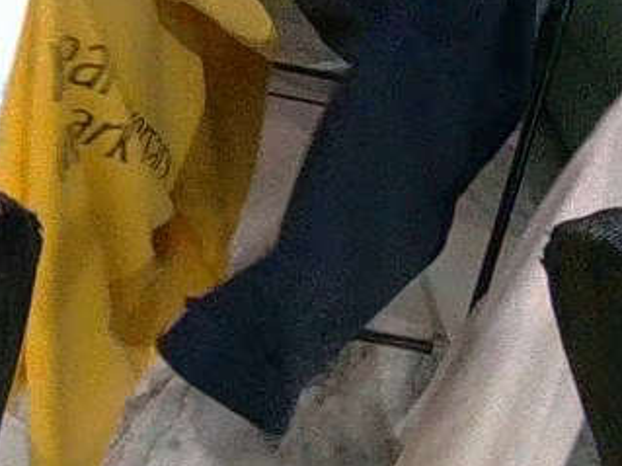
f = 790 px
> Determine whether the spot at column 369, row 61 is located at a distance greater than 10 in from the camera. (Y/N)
Y
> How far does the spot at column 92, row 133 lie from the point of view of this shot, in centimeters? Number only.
38.9
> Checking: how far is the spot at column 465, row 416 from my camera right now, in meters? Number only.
0.549
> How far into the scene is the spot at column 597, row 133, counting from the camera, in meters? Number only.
0.496
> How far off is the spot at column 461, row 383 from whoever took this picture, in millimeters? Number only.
549
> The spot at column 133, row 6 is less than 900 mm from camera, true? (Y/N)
Y
